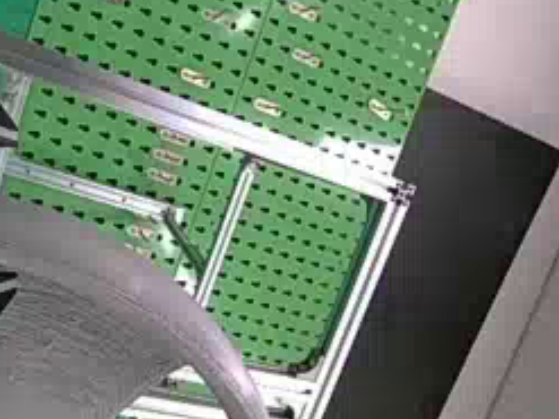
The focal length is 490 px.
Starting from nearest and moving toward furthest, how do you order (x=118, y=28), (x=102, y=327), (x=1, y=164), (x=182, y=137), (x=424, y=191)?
(x=102, y=327), (x=1, y=164), (x=118, y=28), (x=182, y=137), (x=424, y=191)

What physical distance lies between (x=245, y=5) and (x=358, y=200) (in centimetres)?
59.9

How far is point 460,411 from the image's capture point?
1860 millimetres

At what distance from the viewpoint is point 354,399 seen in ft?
5.360

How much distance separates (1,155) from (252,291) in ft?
2.348

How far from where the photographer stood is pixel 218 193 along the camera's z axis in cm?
124.1

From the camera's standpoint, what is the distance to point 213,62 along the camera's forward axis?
116.8cm

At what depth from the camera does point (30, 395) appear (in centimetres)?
16.9

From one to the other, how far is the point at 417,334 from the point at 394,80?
0.828 m

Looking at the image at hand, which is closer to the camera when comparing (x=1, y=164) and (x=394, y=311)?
(x=1, y=164)

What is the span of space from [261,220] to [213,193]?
0.151 m

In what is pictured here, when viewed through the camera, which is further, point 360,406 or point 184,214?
point 360,406

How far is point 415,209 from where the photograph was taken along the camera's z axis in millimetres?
1556

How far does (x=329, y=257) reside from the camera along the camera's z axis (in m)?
1.402

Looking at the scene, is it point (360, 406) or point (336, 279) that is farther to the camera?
point (360, 406)

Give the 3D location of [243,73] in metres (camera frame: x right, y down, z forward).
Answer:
(-0.091, -0.335, 1.201)

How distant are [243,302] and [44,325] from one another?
3.884ft

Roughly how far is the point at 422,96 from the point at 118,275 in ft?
4.778

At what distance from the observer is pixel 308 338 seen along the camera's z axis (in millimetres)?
1434

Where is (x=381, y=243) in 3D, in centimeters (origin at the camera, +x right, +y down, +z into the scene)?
(8.6, 2.9, 43.6)

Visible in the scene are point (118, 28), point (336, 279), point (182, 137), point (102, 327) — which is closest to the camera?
point (102, 327)

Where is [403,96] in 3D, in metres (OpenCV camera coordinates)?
(0.333, -0.308, 1.382)

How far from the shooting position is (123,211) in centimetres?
115.7
